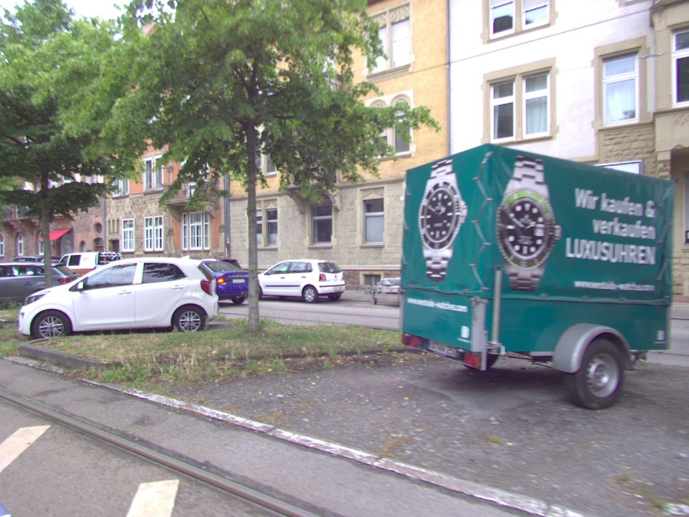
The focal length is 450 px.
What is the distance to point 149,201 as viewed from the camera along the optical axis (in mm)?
26845

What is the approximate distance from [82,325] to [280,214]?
13761mm

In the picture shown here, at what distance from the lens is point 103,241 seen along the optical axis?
97.6 feet

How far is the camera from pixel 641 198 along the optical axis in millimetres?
4721

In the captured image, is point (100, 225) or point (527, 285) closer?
point (527, 285)

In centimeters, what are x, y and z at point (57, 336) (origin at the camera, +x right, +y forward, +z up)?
(-508, 781, -133)

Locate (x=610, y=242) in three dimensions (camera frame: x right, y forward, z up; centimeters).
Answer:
(259, 457, 15)

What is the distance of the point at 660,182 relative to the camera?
4826 millimetres

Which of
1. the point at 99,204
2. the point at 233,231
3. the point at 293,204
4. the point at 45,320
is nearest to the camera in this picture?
the point at 45,320

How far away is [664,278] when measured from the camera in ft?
15.7

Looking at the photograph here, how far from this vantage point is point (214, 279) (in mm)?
9035

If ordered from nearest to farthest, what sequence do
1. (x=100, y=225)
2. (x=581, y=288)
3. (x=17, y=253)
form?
(x=581, y=288), (x=100, y=225), (x=17, y=253)

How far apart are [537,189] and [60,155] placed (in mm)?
11655

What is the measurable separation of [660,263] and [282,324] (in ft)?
23.0

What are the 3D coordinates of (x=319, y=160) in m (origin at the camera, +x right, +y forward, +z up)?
(-0.45, 8.06, 1.69)

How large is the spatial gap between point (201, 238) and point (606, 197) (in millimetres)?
22103

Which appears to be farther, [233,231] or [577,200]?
[233,231]

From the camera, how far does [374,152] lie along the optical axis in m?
6.98

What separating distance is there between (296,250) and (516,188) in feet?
56.3

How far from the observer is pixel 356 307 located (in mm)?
13930

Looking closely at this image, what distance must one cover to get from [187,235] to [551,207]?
23.2m

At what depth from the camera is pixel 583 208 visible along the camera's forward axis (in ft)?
14.5

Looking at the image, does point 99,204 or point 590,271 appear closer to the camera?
point 590,271
